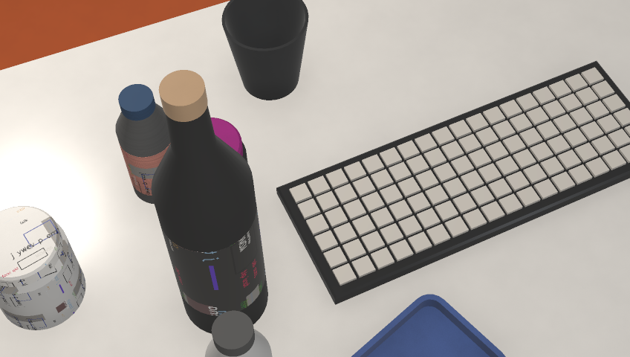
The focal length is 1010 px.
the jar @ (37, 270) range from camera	32.1 inches.
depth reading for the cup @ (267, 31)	40.4 inches.
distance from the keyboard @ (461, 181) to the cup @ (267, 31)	10.0 inches.
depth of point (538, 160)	37.8 inches.
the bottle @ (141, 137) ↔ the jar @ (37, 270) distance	5.8 inches.
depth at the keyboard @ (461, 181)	37.4 inches.
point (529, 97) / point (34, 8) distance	56.9 inches.
